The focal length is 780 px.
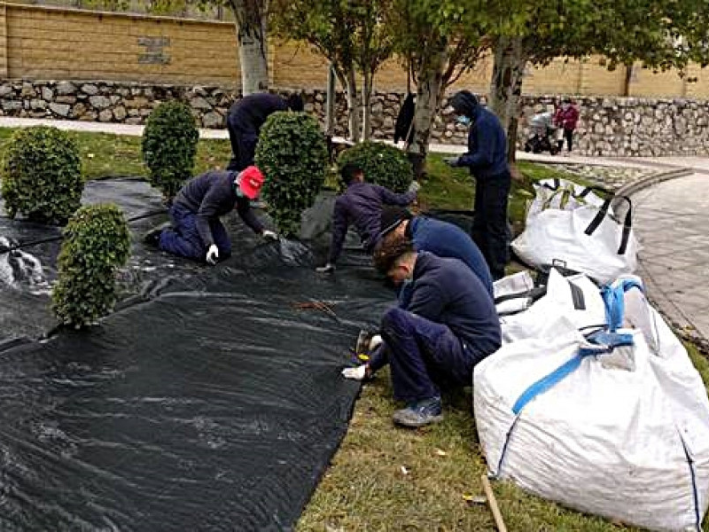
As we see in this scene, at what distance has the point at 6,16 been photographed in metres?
15.7

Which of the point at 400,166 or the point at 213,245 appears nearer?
the point at 213,245

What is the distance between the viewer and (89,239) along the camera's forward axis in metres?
4.30

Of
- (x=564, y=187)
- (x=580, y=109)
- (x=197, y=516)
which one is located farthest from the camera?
(x=580, y=109)

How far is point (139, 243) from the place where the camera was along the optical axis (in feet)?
20.8

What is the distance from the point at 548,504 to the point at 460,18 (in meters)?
5.09

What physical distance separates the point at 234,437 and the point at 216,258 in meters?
2.75

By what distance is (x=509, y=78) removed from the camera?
37.3 ft

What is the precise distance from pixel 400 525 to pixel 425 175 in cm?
857

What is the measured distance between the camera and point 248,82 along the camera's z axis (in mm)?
10093

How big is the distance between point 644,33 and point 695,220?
4124 mm

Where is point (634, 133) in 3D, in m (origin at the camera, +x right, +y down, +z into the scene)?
(8.75, -4.13, 24.27)

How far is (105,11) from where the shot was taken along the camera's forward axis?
16.6 m

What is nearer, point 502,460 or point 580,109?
point 502,460

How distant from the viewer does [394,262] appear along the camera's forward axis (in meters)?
3.84

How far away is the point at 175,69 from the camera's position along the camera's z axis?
17.7 meters

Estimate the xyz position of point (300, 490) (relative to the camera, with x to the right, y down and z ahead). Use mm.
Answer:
(-214, 897, 3122)

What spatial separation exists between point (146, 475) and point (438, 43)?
797 cm

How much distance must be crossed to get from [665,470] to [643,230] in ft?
27.2

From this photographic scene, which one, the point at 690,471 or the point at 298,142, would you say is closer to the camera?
the point at 690,471

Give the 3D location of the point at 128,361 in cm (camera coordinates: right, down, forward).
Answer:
(-118, 50, 411)

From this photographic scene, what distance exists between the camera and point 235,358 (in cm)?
430

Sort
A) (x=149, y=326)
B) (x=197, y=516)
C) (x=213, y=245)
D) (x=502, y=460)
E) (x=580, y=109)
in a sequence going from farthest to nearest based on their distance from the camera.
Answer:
(x=580, y=109), (x=213, y=245), (x=149, y=326), (x=502, y=460), (x=197, y=516)
